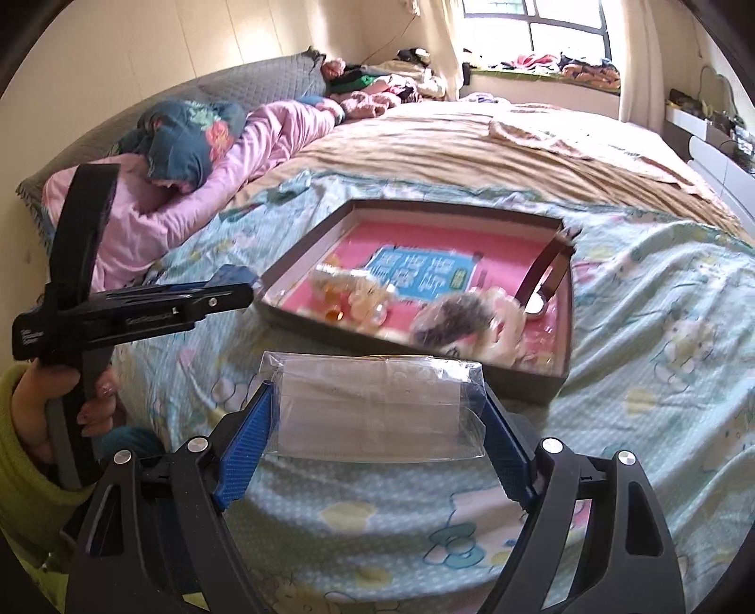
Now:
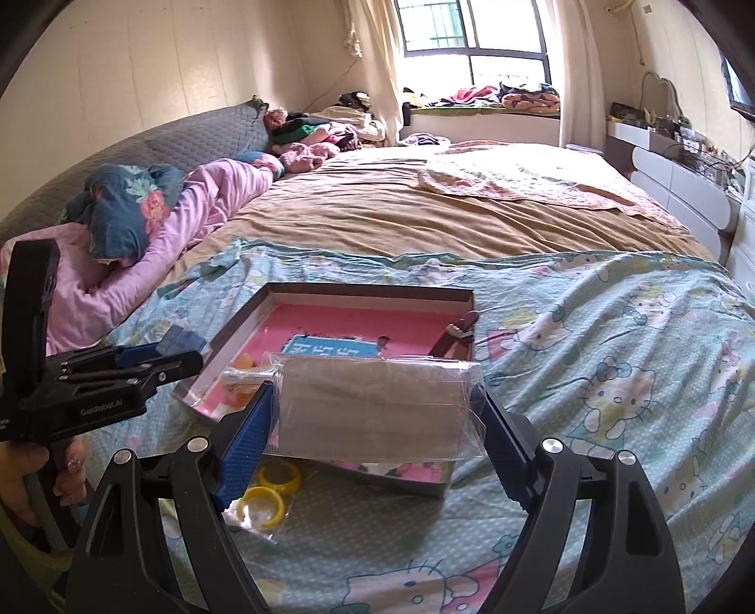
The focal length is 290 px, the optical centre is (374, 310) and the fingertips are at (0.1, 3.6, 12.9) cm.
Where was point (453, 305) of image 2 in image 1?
[543, 232]
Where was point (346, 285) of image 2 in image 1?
[436, 203]
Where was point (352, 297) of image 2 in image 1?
[442, 215]
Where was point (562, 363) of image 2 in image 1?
[643, 295]
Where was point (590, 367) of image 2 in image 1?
[665, 303]
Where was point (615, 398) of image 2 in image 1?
[687, 335]
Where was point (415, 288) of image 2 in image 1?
[507, 212]
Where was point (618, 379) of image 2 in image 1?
[688, 321]
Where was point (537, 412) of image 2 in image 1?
[625, 333]
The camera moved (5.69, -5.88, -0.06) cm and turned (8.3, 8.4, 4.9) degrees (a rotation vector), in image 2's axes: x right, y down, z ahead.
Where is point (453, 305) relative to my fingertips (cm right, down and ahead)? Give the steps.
Match in image 1: (543, 232)
Lens distortion: too large to triangulate
Estimated depth ≈ 34.3 cm
Right of the camera ≈ 9.6 cm
Down from the camera ≈ -0.7 cm
From the fingertips = (right, down, depth) - fingertips = (9.6, -0.7, 34.3) - (0.1, 3.6, 12.9) = (9.5, -4.3, 21.4) cm
Would closing now pinch that exact spot? no
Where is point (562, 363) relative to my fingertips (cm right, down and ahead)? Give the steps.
Match in image 1: (643, 295)
Lens distortion: too large to triangulate
Estimated depth ≈ 24.5 cm
Right of the camera ≈ 19.0 cm
Down from the camera ≈ 5.3 cm
From the fingertips = (right, down, depth) - fingertips = (19.0, 5.3, 24.5) - (0.1, 3.6, 12.9) = (18.9, 1.7, 11.6) cm
Would closing now pinch that exact spot? no
